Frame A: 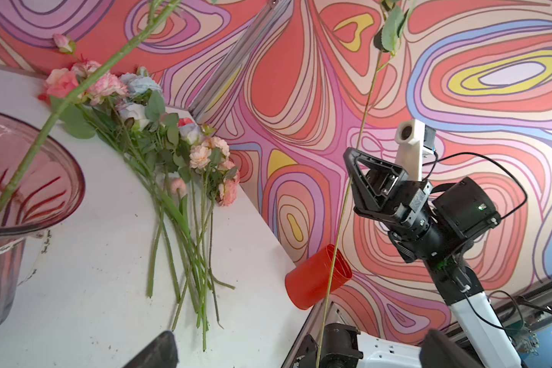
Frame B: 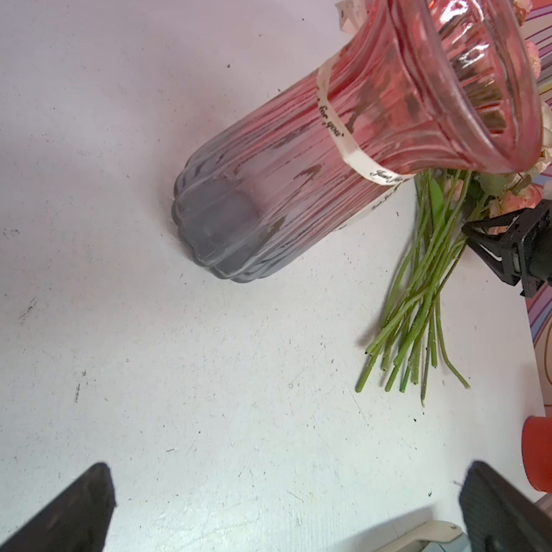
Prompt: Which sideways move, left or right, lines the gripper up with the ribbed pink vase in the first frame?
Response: Left.

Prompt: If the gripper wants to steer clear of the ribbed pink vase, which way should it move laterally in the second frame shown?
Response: Left.

